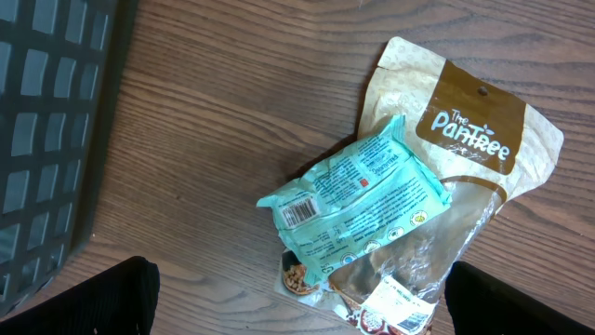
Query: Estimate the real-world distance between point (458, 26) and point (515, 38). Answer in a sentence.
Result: Between point (458, 26) and point (515, 38), the distance is 0.04 m.
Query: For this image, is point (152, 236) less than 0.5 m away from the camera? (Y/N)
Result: Y
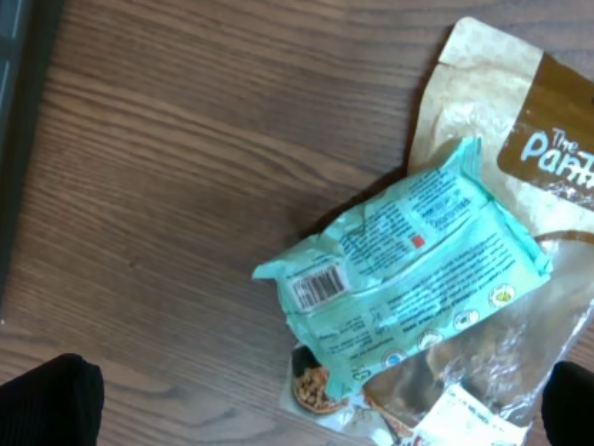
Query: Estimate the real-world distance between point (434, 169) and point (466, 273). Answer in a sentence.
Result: Between point (434, 169) and point (466, 273), the distance is 0.05 m.
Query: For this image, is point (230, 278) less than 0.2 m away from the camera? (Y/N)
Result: N
